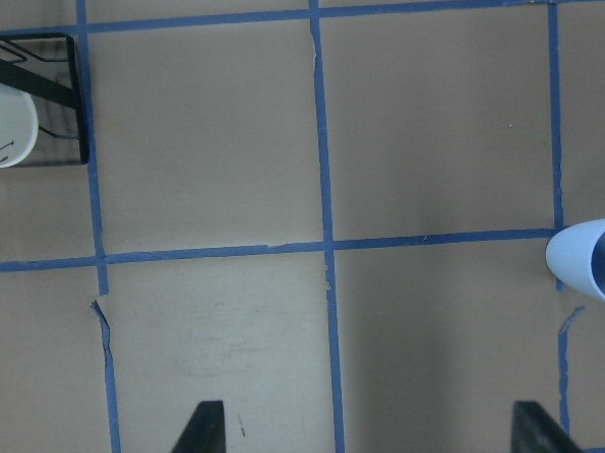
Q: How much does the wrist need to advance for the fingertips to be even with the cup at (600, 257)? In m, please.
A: 0.329 m
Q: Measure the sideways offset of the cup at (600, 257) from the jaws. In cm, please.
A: Right by 26.5 cm
